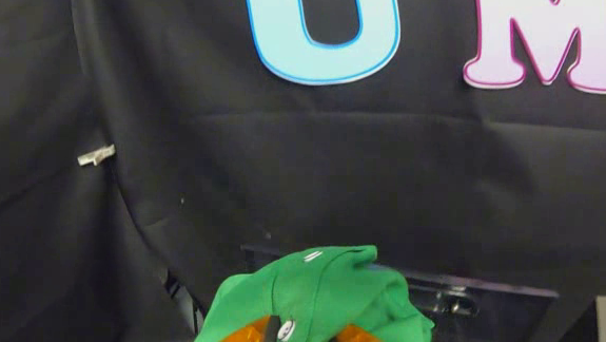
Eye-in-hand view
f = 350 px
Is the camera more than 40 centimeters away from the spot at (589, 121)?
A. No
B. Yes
B. Yes
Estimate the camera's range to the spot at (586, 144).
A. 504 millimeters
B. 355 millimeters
A. 504 millimeters
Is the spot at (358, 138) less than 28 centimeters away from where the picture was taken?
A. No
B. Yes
A. No
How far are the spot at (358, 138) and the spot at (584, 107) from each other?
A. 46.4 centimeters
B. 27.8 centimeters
A. 46.4 centimeters
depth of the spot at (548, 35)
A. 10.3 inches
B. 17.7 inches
B. 17.7 inches
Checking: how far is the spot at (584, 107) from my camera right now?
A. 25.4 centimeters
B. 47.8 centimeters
B. 47.8 centimeters
